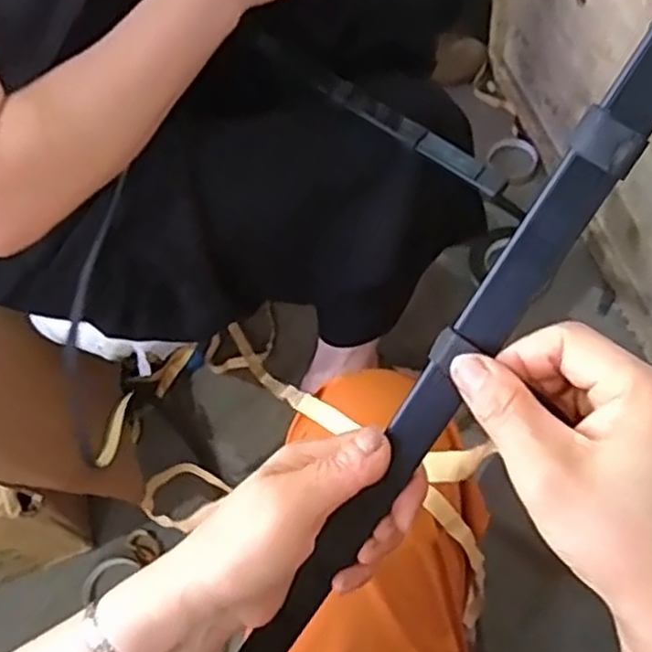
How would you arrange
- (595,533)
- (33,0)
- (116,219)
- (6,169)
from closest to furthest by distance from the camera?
(595,533)
(6,169)
(33,0)
(116,219)

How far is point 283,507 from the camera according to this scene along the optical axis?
0.927 ft

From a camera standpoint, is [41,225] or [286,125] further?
[286,125]

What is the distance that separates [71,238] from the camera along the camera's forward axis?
658 millimetres

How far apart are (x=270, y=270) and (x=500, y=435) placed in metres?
0.49

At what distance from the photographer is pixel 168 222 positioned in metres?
0.67

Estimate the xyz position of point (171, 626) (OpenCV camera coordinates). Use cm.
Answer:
(-6.4, 12.7, 30.0)

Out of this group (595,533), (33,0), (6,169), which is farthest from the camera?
(33,0)

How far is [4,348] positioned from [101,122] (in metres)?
0.39

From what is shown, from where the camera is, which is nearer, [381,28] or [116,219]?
[116,219]

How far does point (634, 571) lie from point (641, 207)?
79.5 centimetres

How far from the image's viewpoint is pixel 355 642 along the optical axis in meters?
0.46

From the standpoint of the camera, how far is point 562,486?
237 millimetres

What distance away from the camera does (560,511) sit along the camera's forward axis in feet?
0.78

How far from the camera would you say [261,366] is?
3.459ft

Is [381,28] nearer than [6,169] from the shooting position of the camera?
No

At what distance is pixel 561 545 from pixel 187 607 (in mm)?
153

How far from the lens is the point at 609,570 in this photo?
0.767 feet

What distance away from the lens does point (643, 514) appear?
0.23m

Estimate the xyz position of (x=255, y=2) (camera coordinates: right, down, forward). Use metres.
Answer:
(-0.047, -0.224, 0.541)

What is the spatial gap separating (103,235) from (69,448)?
254 mm

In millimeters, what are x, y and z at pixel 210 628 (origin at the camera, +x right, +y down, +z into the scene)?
(-49, 131, 307)

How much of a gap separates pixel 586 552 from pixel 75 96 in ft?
1.31
